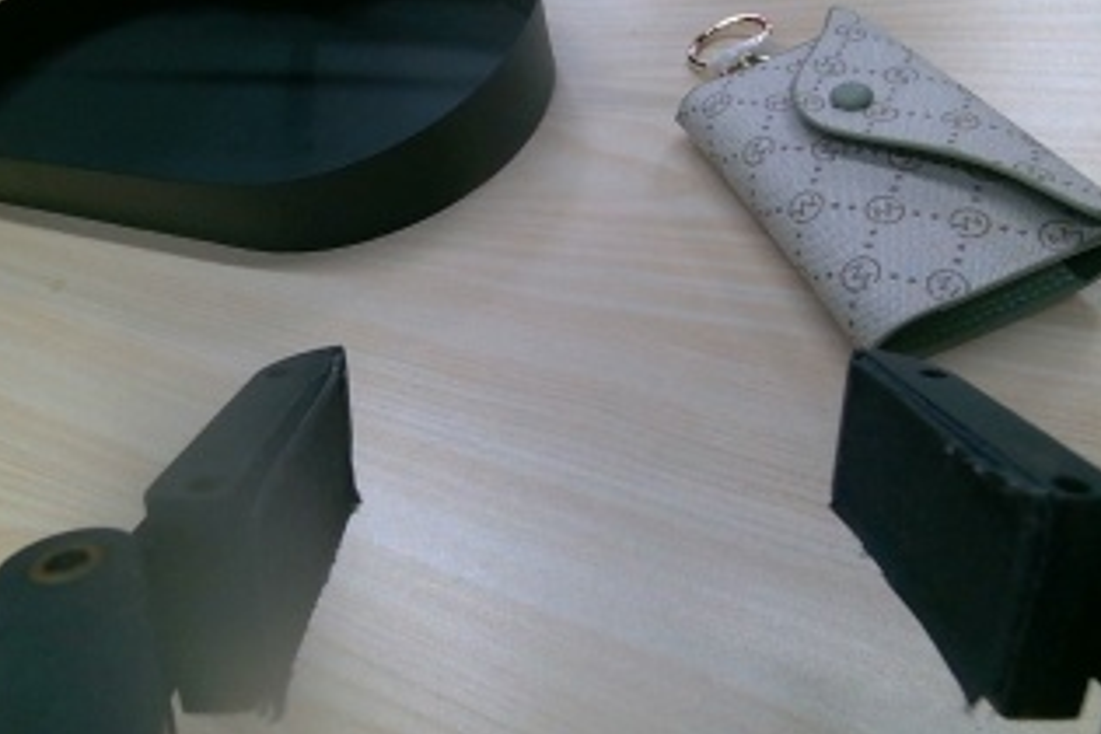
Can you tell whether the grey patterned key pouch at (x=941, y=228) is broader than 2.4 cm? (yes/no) Yes.
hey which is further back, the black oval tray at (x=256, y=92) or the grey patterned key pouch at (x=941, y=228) black oval tray
